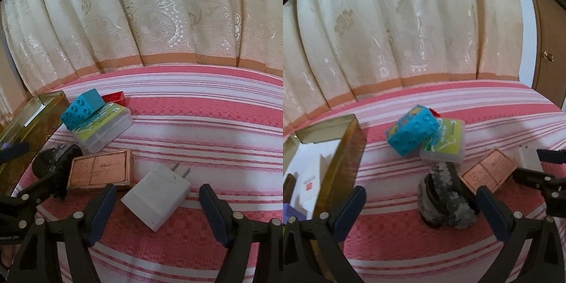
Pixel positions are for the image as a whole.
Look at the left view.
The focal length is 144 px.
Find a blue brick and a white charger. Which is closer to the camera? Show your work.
Blue brick: pixel (82, 108), depth ≈ 17.2 cm
White charger: pixel (157, 196), depth ≈ 10.5 cm
Comparison: 10.5 < 17.2
Answer: white charger
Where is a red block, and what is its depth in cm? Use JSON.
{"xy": [114, 97], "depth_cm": 21.9}
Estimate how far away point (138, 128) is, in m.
0.188
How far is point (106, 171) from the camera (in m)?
0.130
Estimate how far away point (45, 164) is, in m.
0.129
